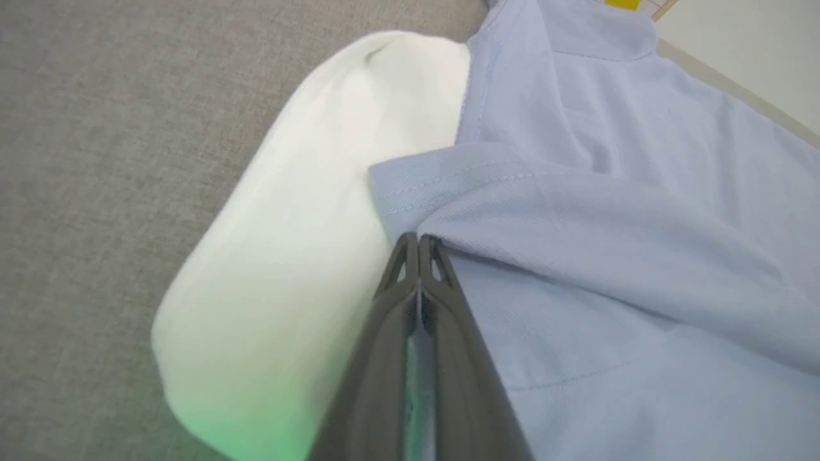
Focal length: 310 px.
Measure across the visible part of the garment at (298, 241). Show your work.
Physical span ≈ 16.4 cm
Endpoints: (204, 440), (398, 32)
Span in the image = √((398 - 204)² + (440 - 32)²) = 452 px
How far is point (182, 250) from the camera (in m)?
0.099
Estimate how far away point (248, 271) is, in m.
0.101
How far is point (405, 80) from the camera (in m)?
0.134
